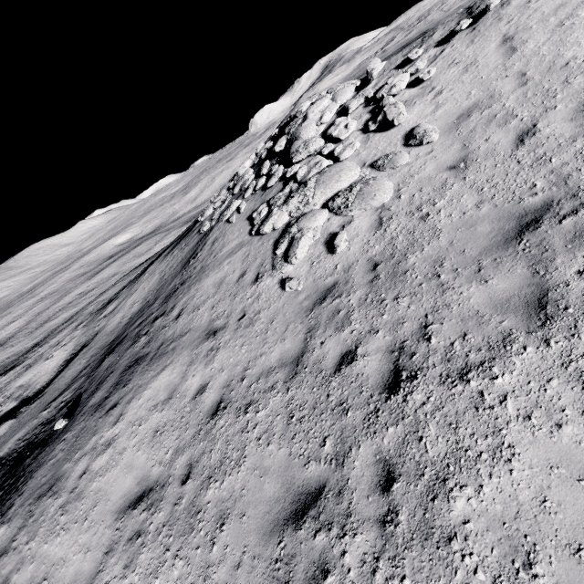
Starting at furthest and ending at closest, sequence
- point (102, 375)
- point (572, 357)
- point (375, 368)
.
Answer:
point (102, 375) > point (375, 368) > point (572, 357)

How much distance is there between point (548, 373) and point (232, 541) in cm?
504

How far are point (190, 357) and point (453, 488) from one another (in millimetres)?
7368

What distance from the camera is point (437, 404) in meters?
4.03

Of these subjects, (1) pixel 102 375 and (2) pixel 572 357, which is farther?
(1) pixel 102 375

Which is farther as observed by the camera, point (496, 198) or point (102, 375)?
point (102, 375)

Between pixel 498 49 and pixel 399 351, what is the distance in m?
9.38

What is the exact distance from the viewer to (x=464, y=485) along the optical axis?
3.35m

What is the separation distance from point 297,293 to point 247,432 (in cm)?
353

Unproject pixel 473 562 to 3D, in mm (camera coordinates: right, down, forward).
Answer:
(1832, 2736, 2953)

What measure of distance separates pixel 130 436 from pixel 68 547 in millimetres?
2286

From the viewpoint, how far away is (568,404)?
10.7 ft

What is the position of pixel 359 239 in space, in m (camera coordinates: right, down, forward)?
(1.72, -1.35, 7.49)

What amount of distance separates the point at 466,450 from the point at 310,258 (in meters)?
5.75

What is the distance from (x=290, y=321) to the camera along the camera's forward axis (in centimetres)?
714

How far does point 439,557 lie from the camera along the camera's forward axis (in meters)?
3.11

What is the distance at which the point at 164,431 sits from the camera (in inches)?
285

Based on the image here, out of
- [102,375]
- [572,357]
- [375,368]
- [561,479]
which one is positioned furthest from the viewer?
[102,375]

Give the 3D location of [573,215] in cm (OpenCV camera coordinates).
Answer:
(439, -119, 455)

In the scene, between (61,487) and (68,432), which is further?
(68,432)

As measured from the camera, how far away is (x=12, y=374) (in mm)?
29750

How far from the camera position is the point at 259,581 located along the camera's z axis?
3955mm

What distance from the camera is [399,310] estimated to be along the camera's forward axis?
17.8 ft
